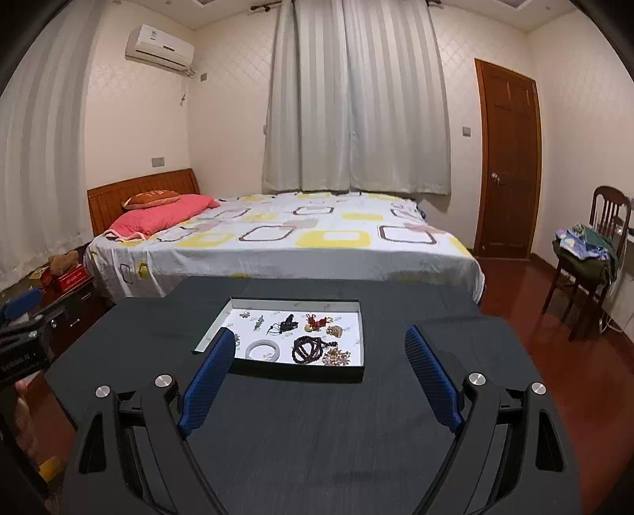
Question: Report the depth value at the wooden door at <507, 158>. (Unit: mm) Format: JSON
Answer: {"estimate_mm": 1638}

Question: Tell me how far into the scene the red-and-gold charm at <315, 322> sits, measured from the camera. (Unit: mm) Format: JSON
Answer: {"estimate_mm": 533}

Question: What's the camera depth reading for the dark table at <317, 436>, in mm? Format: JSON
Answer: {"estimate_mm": 284}

